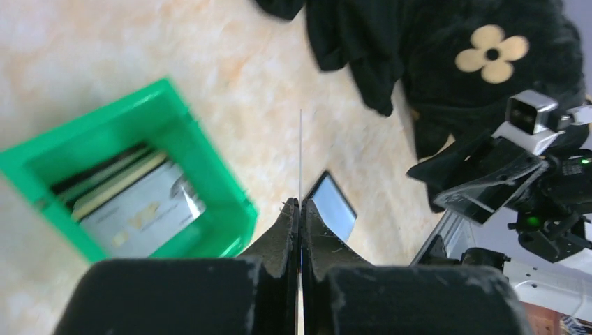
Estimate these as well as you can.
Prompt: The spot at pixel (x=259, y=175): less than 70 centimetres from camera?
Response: Yes.

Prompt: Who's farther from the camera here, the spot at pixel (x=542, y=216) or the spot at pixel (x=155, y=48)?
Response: The spot at pixel (x=542, y=216).

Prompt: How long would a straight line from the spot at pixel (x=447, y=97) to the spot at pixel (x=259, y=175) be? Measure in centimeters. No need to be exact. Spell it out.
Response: Forty-four centimetres.

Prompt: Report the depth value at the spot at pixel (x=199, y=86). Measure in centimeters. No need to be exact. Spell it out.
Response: Thirty-four centimetres.

